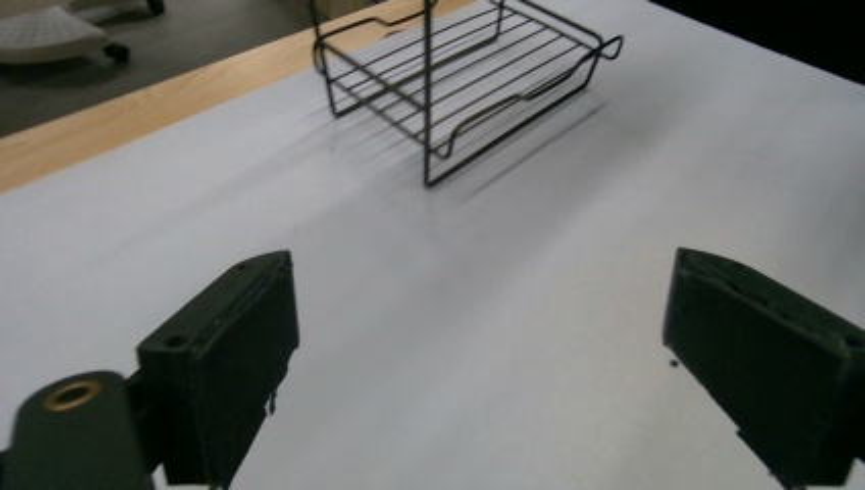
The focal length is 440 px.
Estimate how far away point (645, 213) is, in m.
0.299
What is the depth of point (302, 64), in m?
0.429
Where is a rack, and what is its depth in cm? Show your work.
Position in the image: (472, 76)
Edges: (327, 93), (578, 93)
Apparent size = 578 - 327 = 251 px
Real size ≈ 21.4 cm
Distance = focal length × real size / apparent size = 440 × 21.4 / 251 = 37.5 cm
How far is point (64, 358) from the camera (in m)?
0.222
